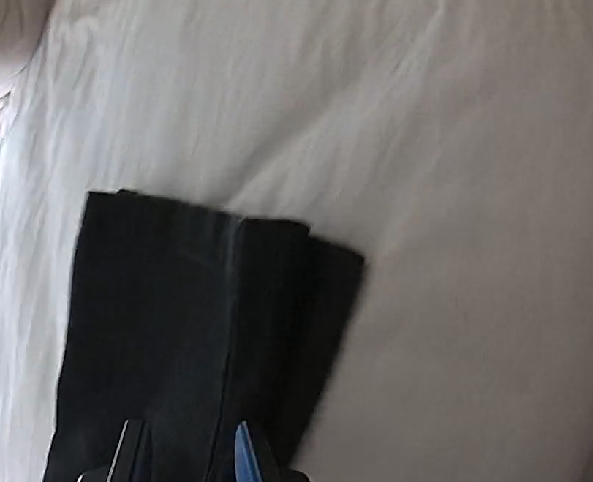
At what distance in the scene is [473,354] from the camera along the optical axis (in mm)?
120

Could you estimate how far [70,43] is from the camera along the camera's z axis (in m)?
0.546

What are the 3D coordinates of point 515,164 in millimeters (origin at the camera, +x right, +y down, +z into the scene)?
(66, -24, 122)

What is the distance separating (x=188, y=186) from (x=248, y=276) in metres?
0.099

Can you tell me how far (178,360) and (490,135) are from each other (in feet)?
0.530

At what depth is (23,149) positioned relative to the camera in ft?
2.061

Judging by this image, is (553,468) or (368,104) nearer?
(553,468)

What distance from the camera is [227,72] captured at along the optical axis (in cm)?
23.7

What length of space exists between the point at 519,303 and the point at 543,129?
50 mm

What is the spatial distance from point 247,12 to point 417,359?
0.670 feet

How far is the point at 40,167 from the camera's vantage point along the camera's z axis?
524 millimetres

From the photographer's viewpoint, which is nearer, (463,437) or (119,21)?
(463,437)

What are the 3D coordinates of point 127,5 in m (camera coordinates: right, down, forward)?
(-0.154, -0.247, 0.393)

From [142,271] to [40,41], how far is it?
824 mm

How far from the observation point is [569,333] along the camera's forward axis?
0.102 m

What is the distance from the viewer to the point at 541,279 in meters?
0.110

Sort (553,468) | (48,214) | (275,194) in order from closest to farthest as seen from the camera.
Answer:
1. (553,468)
2. (275,194)
3. (48,214)

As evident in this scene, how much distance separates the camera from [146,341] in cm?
21.4

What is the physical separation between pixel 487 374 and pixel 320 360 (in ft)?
0.205

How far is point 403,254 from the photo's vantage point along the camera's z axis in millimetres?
145

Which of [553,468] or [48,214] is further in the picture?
[48,214]

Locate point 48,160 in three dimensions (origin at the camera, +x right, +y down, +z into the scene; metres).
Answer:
(-0.299, -0.110, 0.494)

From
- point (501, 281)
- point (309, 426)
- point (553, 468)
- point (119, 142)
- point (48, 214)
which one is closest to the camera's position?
point (553, 468)
